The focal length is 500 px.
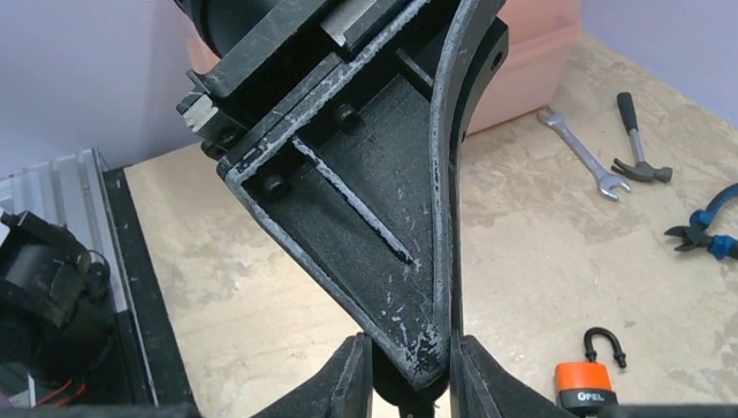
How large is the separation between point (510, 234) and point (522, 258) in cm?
3.3

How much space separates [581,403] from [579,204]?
0.244 metres

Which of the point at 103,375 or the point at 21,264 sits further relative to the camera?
the point at 103,375

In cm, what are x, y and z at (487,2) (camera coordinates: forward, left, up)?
(14.4, -3.4, 5.9)

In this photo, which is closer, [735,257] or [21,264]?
[21,264]

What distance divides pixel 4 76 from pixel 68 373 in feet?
1.127

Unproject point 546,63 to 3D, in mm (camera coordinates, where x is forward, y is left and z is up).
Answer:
(585, -211, 172)

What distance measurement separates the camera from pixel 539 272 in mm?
484

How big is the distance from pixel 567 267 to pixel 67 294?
431 mm

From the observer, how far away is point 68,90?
0.614 metres

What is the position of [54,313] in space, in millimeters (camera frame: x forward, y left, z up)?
(369, 219, -74)

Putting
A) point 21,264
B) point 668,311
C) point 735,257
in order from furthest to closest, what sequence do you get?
point 735,257 → point 668,311 → point 21,264

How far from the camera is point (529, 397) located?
85 mm

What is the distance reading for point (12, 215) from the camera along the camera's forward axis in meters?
0.370

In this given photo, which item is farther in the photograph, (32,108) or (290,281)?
(32,108)

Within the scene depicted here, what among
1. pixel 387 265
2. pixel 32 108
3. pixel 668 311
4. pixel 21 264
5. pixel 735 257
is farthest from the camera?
pixel 32 108

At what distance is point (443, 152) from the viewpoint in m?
0.136

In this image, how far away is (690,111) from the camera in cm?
63.3

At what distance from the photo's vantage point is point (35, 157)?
64.9 cm

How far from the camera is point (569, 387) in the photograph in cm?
38.1

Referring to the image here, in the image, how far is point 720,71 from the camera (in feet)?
1.992

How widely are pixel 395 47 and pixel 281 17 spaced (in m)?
0.032

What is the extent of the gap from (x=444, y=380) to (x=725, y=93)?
67.7cm
